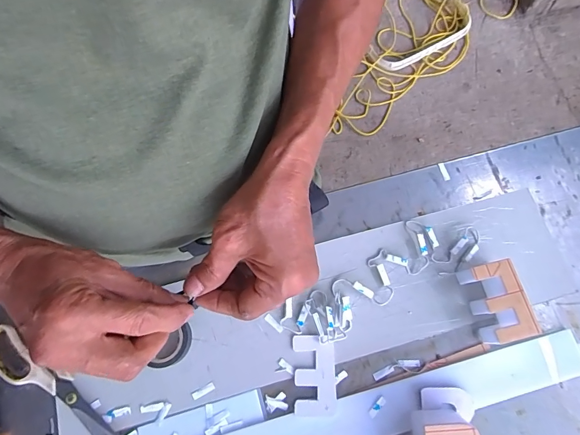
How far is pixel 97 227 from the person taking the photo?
0.898 feet

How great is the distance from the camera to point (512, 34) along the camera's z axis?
1468mm

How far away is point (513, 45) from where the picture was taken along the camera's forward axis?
1446mm

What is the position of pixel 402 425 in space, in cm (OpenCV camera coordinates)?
(12.1, 22.4, 39.9)

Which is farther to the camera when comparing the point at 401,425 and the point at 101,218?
the point at 401,425

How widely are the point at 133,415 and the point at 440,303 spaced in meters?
0.367

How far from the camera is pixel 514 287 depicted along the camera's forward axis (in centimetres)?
40.3

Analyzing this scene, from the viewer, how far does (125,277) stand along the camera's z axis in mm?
272

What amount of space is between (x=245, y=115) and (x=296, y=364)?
0.284 m

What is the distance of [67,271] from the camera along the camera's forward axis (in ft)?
0.799

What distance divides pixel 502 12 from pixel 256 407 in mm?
1767

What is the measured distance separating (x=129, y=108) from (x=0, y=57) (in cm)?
6.8

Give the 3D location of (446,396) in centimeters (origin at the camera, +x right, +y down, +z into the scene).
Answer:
(17.1, 19.6, 40.4)

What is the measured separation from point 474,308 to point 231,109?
0.361 m

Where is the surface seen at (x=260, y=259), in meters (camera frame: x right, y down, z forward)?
(-0.020, 0.029, 0.255)

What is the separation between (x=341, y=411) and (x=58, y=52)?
1.323 feet

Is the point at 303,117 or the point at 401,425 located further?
the point at 401,425

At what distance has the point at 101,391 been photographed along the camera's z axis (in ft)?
1.333

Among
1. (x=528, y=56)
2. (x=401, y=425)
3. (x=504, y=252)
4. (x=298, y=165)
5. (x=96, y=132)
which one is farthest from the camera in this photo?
(x=528, y=56)

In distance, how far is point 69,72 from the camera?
0.707ft

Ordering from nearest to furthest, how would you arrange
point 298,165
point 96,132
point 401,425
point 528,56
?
point 96,132 < point 298,165 < point 401,425 < point 528,56

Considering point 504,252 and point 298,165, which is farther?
point 504,252

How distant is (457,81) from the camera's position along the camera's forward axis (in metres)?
1.438
